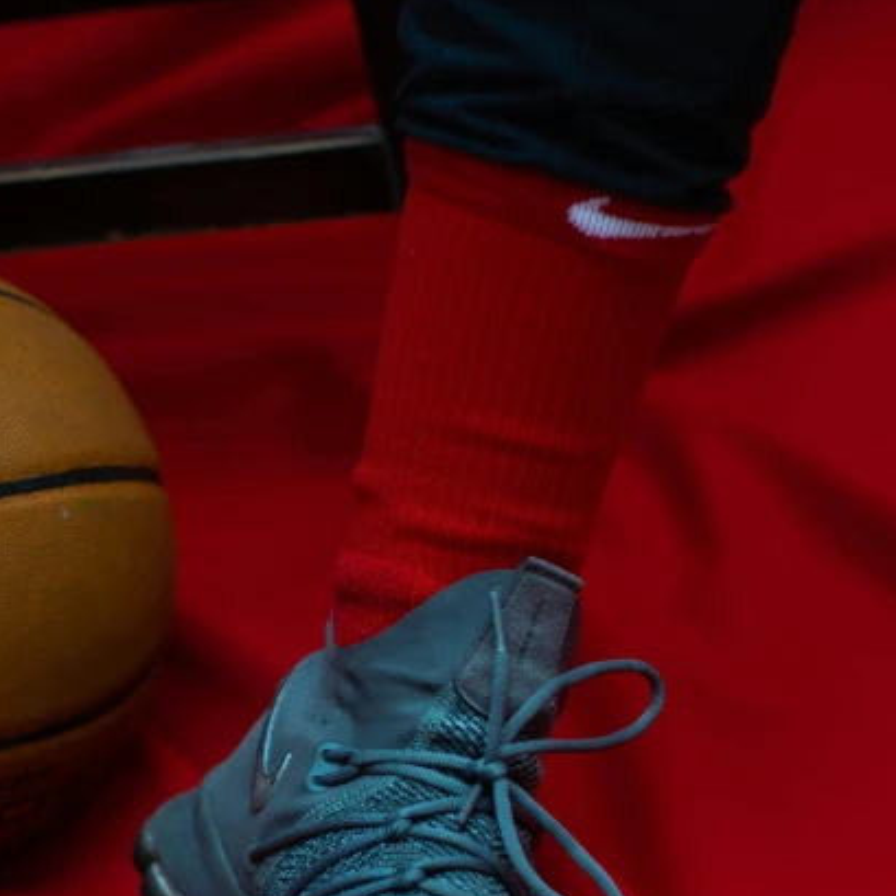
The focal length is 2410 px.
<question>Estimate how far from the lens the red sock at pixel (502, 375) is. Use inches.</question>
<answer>Close to 36.8 in.</answer>
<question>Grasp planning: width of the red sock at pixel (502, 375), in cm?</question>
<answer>About 10.2 cm, judging by the image.</answer>
